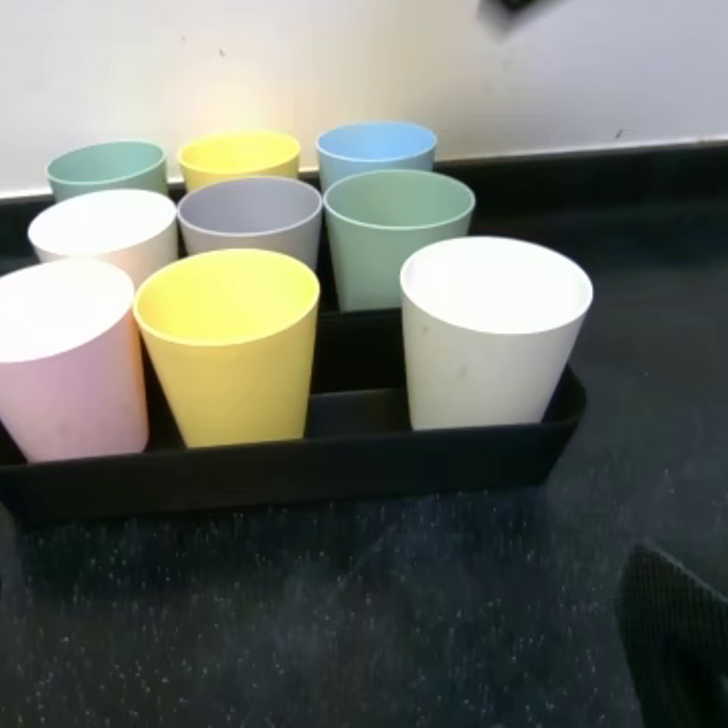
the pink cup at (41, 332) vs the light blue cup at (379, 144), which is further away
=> light blue cup
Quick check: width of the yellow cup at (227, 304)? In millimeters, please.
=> 63
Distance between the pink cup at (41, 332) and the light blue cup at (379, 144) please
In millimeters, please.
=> 261
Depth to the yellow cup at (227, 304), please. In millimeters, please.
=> 302
